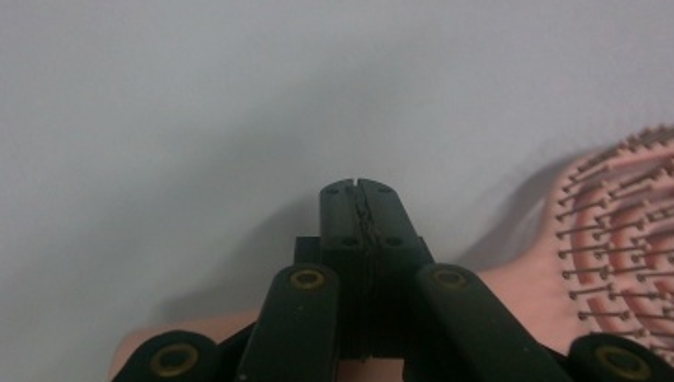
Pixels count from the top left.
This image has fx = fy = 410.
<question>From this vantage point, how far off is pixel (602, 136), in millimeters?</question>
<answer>Roughly 128 millimeters.</answer>
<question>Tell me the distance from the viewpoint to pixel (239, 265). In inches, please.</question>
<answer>Roughly 4.6 inches.</answer>
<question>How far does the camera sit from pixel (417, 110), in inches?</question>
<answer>Roughly 5.2 inches.</answer>
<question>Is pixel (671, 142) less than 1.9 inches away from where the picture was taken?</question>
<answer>No.</answer>
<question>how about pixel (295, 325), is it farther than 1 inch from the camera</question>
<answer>Yes.</answer>
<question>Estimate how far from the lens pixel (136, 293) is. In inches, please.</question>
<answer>Roughly 4.5 inches.</answer>
